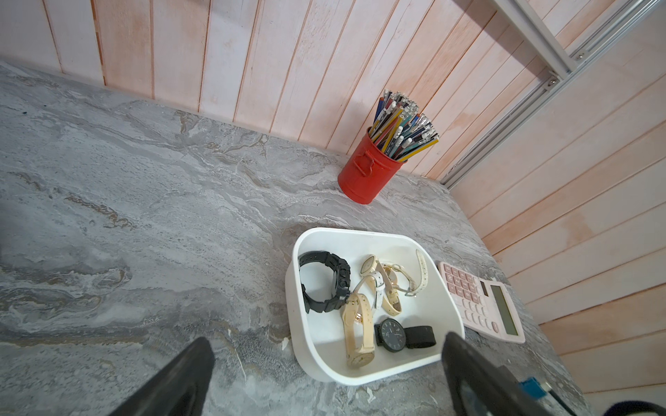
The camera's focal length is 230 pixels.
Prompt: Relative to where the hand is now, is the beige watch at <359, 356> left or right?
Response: Right.

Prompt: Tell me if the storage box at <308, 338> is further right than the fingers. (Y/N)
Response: N.

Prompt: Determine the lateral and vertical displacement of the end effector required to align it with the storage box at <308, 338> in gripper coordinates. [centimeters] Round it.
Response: 2 cm left, 10 cm down.

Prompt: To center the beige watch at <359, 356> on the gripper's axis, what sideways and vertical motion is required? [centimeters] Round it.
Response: 4 cm right, 17 cm down.

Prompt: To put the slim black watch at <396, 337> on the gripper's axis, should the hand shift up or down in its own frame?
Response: Down.

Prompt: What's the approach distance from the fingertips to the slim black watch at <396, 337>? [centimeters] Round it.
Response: 15 cm.

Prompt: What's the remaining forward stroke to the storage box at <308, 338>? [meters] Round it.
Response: 0.08 m.

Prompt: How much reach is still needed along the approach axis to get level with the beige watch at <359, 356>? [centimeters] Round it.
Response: 10 cm.

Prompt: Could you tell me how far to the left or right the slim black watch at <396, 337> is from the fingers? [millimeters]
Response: 94 mm right.

